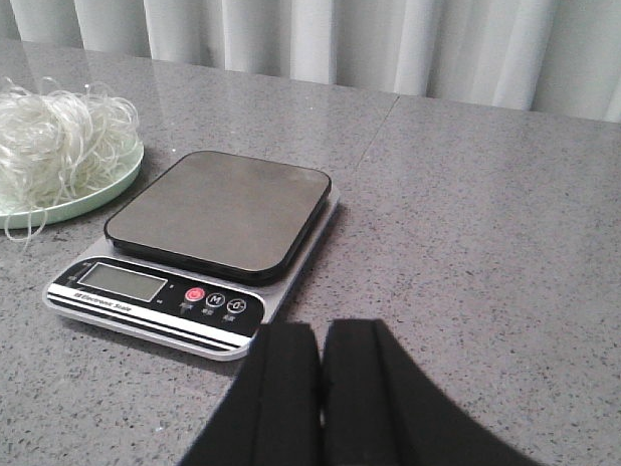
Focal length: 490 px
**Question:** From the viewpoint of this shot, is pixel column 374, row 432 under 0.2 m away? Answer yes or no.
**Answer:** yes

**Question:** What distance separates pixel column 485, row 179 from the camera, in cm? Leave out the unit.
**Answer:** 49

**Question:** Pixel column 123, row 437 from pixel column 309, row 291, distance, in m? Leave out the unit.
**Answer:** 0.15

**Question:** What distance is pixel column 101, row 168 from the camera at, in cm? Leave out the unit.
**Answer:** 44

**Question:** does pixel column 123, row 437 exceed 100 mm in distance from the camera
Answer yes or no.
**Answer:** yes

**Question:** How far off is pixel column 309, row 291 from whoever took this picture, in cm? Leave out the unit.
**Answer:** 35

